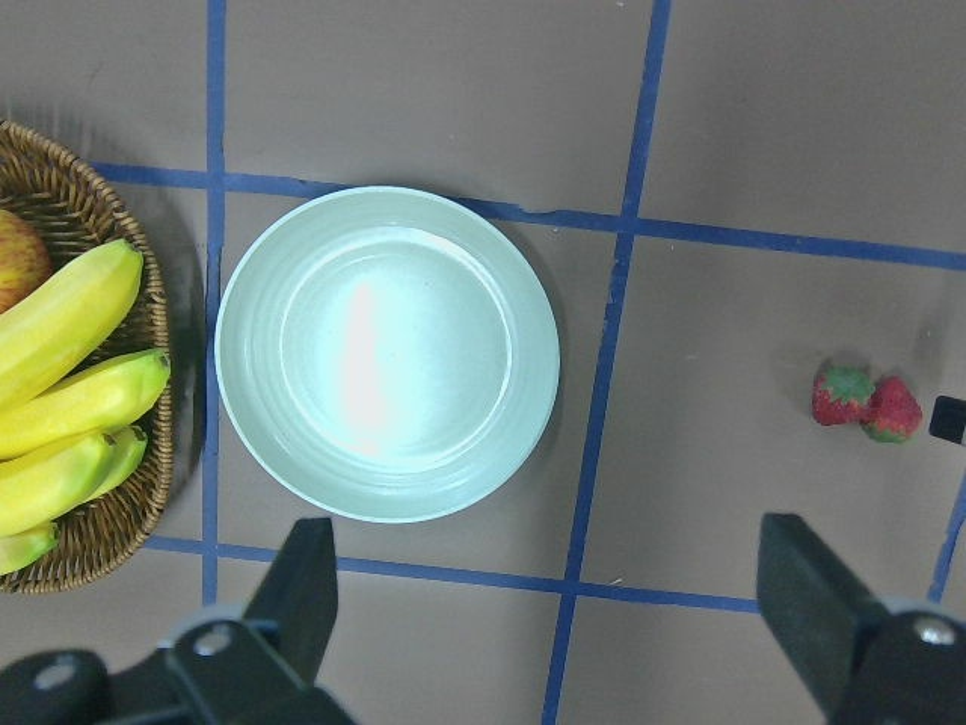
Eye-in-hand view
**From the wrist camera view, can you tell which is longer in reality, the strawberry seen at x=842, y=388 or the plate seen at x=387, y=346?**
the plate

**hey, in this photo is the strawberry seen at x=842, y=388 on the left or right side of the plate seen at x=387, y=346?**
right

